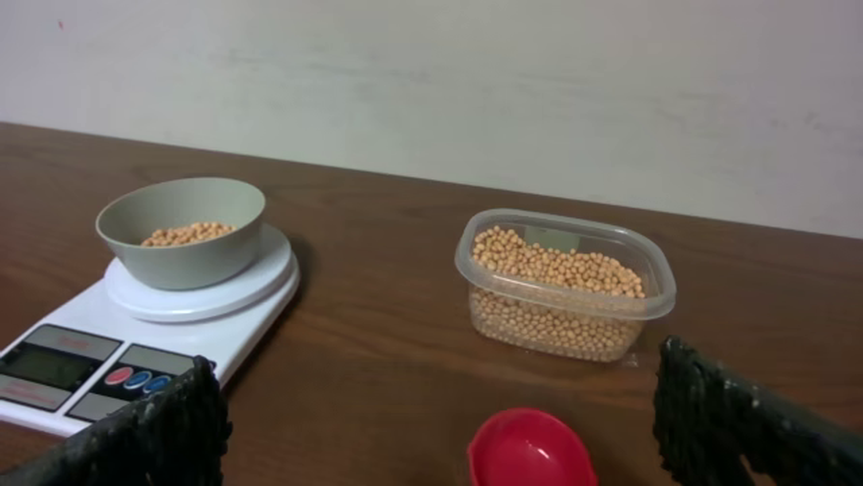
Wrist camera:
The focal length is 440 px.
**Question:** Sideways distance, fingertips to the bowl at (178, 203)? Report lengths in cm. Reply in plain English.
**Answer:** Lining my fingers up with the bowl at (178, 203) takes a sideways move of 22.1 centimetres left.

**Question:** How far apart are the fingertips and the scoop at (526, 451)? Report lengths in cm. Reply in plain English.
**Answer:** The Euclidean distance from the gripper fingertips to the scoop at (526, 451) is 19.1 centimetres.

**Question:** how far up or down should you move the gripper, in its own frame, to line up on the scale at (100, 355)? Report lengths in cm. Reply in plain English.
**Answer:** For the arm to point straight at the scale at (100, 355), its up/down shift in the end effector's frame is 12.1 centimetres down.

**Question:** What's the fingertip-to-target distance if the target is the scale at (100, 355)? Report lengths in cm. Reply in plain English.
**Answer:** Straight-line range from the fingertips to the scale at (100, 355): 29.9 centimetres.

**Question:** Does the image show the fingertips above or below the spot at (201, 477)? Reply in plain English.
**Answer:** In the image, the fingertips are above the spot at (201, 477).

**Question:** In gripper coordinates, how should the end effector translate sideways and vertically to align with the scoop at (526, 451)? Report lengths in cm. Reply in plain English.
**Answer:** The sideways and vertical offset from the gripper's axis to the scoop at (526, 451) is 5.7 centimetres right and 14.6 centimetres down.

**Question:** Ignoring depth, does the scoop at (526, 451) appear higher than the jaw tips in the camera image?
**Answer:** No.

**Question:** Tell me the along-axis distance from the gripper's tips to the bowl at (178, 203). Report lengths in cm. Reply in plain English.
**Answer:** The along-axis distance from the fingertips to the bowl at (178, 203) works out to 28.9 centimetres.

